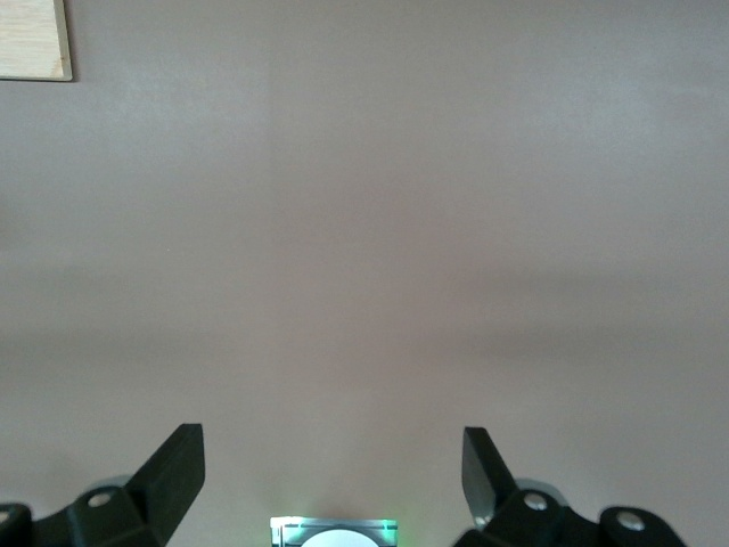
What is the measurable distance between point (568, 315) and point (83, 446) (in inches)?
28.63

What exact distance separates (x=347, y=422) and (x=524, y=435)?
25.9 centimetres

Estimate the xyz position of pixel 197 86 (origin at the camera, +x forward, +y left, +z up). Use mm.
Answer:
(525, 203, 227)

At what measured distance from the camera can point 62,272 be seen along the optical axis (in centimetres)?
58.4

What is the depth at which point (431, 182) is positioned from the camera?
55.2 centimetres

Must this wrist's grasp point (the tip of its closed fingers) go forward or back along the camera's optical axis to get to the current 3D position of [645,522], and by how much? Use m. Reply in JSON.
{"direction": "back", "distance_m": 0.071}

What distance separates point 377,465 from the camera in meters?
0.657

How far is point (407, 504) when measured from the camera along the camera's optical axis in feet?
2.214

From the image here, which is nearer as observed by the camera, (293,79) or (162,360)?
(293,79)

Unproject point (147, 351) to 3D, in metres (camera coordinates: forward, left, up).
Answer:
(0.613, 0.307, -0.107)

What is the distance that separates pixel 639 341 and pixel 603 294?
0.297 ft

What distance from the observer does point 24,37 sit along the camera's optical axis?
50.6 centimetres

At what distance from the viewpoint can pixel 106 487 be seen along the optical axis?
0.412ft

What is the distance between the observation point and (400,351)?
610 mm

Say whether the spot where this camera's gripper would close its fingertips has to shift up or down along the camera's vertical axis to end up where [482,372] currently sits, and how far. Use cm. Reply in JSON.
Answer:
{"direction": "down", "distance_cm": 7.6}

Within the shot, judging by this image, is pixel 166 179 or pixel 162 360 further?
pixel 162 360

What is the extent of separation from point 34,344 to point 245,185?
38.1cm

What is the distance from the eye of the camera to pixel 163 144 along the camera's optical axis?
54.2 cm

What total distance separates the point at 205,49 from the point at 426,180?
0.305 meters

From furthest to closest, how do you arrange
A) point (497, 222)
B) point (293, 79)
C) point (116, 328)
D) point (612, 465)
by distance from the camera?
point (612, 465) → point (116, 328) → point (497, 222) → point (293, 79)

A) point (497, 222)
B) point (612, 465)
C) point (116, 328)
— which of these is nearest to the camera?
point (497, 222)

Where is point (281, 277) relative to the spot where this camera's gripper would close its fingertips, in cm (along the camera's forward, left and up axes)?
(42.1, 10.2, 5.7)

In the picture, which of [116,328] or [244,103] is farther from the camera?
[116,328]

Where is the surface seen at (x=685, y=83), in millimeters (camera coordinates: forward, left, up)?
(520, -379, 228)

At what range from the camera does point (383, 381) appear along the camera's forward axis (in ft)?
2.039

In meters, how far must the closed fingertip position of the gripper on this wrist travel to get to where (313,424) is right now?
0.506

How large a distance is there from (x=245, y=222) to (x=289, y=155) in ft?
0.339
